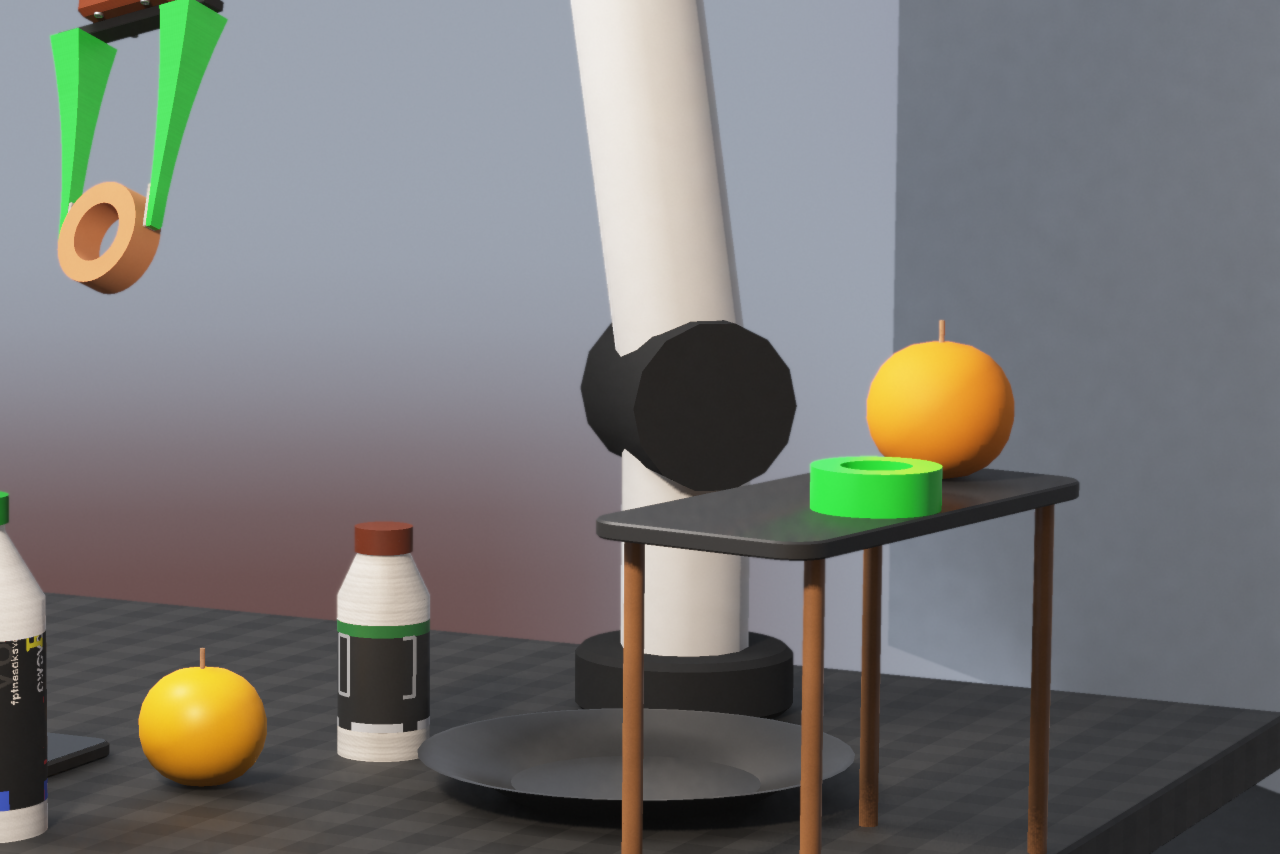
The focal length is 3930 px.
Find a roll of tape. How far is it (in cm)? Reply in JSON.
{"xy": [91, 230], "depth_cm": 204.1}
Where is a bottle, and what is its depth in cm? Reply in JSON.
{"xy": [383, 648], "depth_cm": 200.4}
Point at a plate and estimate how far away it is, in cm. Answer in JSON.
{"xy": [589, 760], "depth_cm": 200.0}
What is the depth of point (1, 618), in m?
1.815
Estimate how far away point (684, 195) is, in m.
2.085
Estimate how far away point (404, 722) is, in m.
2.012
